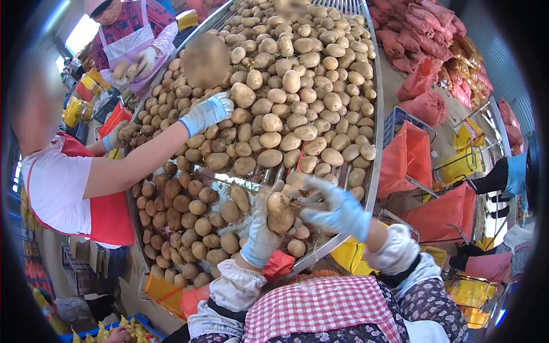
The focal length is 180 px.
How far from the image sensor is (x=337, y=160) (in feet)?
1.606

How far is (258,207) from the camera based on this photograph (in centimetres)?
30.8

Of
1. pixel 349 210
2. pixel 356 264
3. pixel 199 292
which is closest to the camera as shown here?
pixel 349 210

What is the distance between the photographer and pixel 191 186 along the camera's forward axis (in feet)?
1.594

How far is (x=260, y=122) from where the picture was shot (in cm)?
50.2

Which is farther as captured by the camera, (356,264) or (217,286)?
(356,264)

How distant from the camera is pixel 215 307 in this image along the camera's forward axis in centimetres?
26.4

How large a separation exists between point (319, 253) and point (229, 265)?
23.1 cm

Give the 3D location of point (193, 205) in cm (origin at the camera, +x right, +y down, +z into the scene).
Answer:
(-22.5, 8.5, 46.7)

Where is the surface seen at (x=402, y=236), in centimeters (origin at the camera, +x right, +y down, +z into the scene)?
(24.1, 11.1, 24.3)

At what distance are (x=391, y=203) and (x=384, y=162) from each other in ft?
2.302

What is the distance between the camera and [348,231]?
27.3 centimetres

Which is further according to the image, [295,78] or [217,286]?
[295,78]

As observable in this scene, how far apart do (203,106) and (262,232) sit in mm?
358

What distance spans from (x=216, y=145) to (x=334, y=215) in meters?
0.394

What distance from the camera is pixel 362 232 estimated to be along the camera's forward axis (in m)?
0.261

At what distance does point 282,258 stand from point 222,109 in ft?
1.391

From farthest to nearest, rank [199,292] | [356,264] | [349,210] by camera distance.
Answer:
1. [356,264]
2. [199,292]
3. [349,210]

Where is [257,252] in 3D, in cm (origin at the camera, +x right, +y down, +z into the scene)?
(-2.6, 14.2, 30.6)

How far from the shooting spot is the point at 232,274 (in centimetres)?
28.8

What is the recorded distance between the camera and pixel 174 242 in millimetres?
455

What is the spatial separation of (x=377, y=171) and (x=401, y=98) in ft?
5.191

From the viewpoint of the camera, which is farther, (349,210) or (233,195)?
(233,195)
